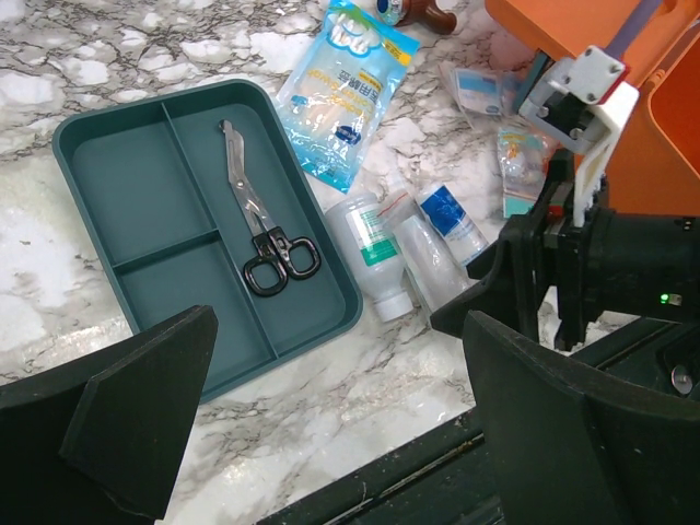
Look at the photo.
In this gripper-camera view, which is closer to the fingertips: the blue packet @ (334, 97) or the white bottle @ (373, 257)?

the white bottle

Which sideways direction should the gripper take to line up with the teal tray @ (142, 163)?

left

Should the teal tray @ (142, 163) go down or up in the frame in order to reach the white bottle?

down

